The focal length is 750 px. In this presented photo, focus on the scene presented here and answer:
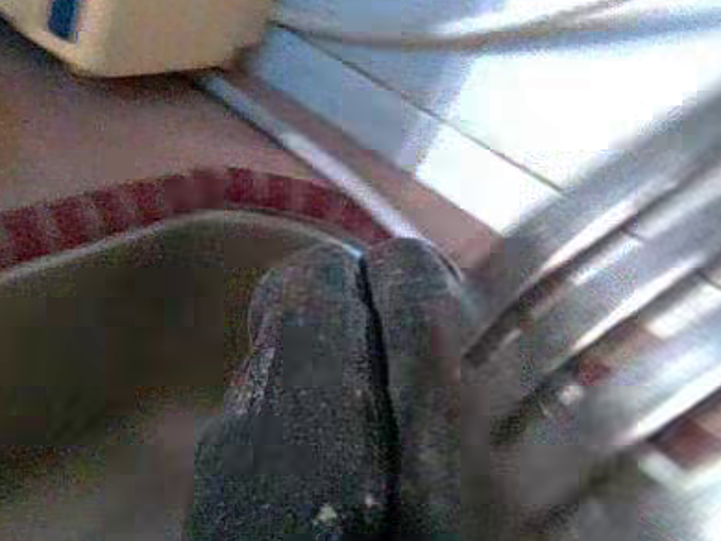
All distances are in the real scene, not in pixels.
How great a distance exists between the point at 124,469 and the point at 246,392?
29.1 cm

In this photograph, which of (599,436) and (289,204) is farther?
(289,204)

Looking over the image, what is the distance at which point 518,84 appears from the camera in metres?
0.376

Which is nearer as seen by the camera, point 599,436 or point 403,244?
point 599,436

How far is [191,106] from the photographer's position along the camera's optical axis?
36.2cm

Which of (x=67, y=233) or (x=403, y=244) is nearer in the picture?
(x=403, y=244)

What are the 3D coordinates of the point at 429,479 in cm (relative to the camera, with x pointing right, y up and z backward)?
(0.6, -2.0, -7.3)

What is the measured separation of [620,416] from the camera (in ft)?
0.272

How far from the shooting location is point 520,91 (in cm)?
37.6

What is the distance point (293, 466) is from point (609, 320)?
46mm

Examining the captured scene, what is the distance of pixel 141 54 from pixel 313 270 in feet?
0.846

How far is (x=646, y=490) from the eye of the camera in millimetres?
75

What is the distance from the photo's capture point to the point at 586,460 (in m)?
0.077

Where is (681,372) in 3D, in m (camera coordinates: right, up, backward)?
(0.035, -0.011, -0.087)

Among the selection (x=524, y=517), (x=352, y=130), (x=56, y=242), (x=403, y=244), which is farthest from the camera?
(x=352, y=130)

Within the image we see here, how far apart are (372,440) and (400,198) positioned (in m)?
0.315

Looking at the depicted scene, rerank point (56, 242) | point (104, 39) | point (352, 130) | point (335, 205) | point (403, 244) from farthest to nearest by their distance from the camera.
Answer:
point (352, 130) → point (335, 205) → point (104, 39) → point (56, 242) → point (403, 244)

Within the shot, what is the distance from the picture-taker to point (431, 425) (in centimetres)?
7.8

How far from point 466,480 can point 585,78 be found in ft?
1.066

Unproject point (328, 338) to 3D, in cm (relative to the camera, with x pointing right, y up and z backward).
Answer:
(-0.4, -0.7, -7.7)

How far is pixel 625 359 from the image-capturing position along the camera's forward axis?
3.49 inches

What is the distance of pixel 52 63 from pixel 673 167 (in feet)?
1.013

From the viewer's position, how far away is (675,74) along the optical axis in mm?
345
